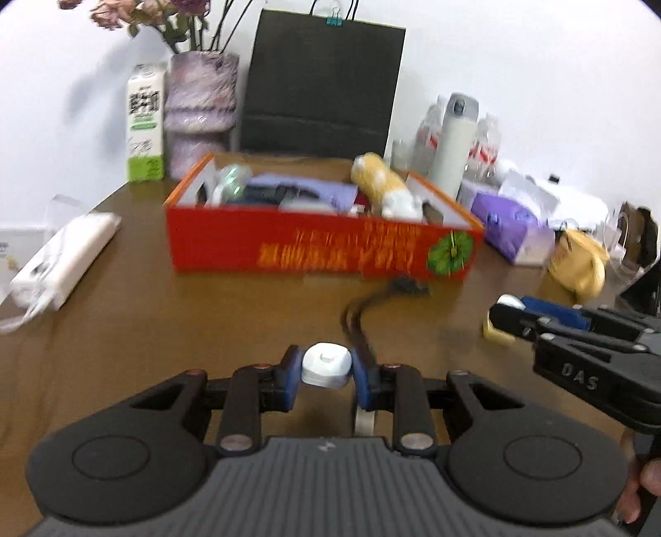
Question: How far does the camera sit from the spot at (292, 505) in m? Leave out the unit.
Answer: 0.042

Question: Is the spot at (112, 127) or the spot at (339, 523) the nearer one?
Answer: spot at (339, 523)

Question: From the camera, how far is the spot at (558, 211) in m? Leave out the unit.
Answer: 0.601

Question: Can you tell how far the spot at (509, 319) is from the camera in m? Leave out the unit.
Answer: 0.166

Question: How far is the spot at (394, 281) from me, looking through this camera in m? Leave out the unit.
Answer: 0.309

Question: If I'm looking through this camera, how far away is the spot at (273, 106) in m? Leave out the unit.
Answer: 0.447

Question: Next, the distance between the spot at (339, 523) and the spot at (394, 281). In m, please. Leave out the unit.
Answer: 0.281

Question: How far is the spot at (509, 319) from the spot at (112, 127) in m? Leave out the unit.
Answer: 0.756

